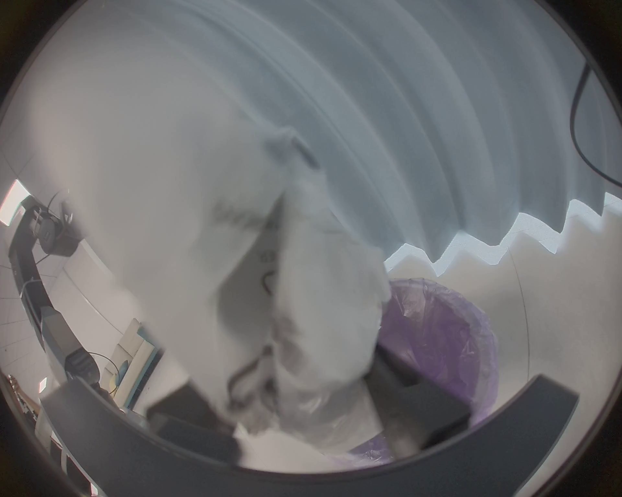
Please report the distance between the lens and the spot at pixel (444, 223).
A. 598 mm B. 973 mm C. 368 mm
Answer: C. 368 mm
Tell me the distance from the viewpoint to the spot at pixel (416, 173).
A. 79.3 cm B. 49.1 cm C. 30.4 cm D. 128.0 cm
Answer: C. 30.4 cm
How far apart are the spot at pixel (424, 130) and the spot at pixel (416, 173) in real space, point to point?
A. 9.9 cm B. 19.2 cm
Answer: A. 9.9 cm
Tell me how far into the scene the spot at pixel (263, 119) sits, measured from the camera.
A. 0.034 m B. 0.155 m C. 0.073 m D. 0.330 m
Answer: D. 0.330 m
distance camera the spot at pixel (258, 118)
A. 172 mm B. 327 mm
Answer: B. 327 mm
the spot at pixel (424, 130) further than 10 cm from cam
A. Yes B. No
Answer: A. Yes
